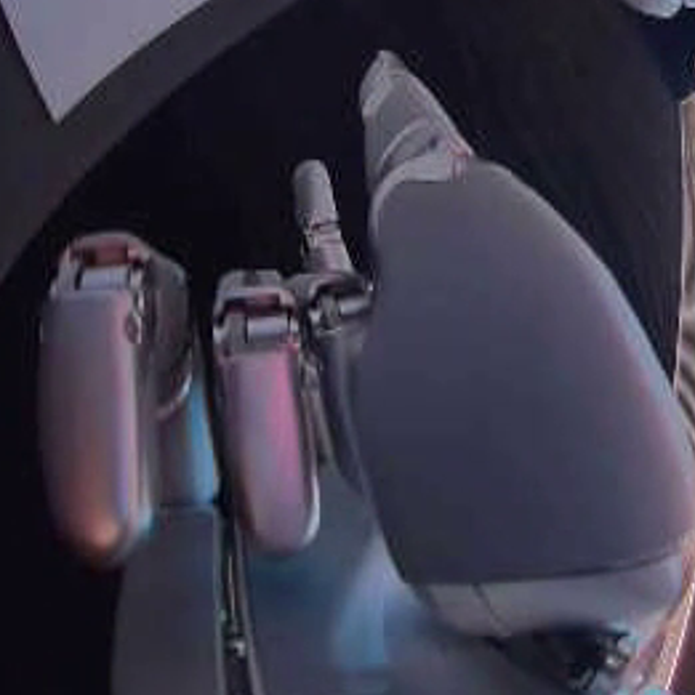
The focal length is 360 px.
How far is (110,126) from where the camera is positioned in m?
0.245

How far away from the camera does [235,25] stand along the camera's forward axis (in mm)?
287

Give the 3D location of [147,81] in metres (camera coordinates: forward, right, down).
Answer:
(0.244, -0.178, -0.164)

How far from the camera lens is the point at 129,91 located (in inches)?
9.24

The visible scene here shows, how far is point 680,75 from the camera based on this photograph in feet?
4.740

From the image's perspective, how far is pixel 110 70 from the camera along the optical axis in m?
0.187

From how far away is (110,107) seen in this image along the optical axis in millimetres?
229

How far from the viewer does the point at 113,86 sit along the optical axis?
0.214 meters

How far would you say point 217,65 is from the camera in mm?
305

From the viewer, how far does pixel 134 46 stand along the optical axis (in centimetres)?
19.1
